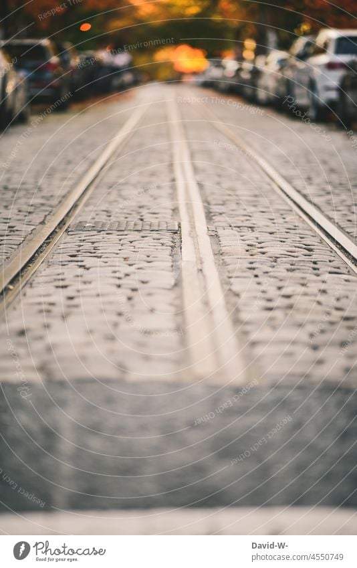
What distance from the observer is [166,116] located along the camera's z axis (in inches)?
868

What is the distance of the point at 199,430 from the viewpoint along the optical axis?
3.49m

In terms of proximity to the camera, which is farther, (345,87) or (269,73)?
(269,73)

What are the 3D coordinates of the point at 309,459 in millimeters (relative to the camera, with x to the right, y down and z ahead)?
(502, 672, 3266)

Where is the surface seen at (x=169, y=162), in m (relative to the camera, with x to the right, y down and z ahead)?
(-0.13, -1.79, 12.66)

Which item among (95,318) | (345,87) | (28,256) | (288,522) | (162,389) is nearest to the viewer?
(288,522)

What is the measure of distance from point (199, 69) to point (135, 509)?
75.6 m

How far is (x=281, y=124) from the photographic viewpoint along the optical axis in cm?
1944

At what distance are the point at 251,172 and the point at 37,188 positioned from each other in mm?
3090

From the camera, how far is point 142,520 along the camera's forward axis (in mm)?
2809

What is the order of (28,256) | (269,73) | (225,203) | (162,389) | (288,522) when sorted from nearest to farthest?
(288,522) → (162,389) → (28,256) → (225,203) → (269,73)

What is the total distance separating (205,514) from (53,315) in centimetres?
250

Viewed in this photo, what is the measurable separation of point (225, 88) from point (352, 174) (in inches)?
1129

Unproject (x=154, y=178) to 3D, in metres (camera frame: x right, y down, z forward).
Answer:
(-0.30, -1.34, 10.88)

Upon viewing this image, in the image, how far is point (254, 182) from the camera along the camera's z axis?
426 inches

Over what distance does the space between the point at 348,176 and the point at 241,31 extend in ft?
140

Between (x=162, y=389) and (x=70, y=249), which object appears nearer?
(x=162, y=389)

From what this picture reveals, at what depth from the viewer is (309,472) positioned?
3160 millimetres

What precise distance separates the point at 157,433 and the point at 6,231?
468 cm

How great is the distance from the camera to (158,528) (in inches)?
110

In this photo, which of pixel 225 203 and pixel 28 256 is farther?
pixel 225 203

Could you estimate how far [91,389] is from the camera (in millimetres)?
3916

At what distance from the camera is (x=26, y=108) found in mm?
20219
